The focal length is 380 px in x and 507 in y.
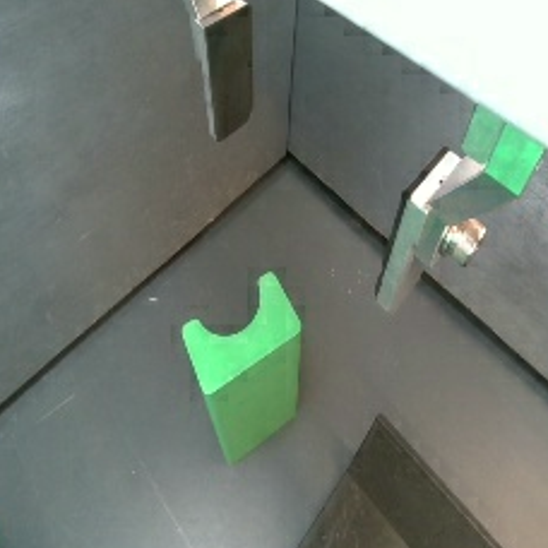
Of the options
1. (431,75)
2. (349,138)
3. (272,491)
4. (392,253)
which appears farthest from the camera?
(349,138)

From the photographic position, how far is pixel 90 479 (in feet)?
0.88

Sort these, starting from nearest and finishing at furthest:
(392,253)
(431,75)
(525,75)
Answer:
(525,75), (392,253), (431,75)

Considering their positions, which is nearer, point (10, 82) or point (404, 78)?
point (10, 82)

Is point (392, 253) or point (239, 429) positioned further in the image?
point (239, 429)

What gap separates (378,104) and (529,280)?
6.83 inches

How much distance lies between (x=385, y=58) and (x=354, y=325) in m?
0.19

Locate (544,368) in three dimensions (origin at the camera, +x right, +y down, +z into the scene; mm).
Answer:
(209, 55, 286)

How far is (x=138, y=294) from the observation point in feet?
1.11

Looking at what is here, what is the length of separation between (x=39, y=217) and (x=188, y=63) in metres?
0.16

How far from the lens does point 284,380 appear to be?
232 mm

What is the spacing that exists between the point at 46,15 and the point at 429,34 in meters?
0.32

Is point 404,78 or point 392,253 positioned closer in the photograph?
point 392,253

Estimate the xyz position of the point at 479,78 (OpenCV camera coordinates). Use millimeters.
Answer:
(36, -26, 65)

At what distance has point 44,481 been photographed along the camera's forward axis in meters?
0.27

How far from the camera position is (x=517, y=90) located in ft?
0.20

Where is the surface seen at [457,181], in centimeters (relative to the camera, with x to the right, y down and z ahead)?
(4.8, -1.8, 9.7)

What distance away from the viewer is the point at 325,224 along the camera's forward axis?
1.220 ft

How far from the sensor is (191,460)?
274 mm

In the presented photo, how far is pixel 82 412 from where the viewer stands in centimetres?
29.1

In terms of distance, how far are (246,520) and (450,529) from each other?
13.0 cm

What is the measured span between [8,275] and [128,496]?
0.506 ft

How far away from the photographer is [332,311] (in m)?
0.33
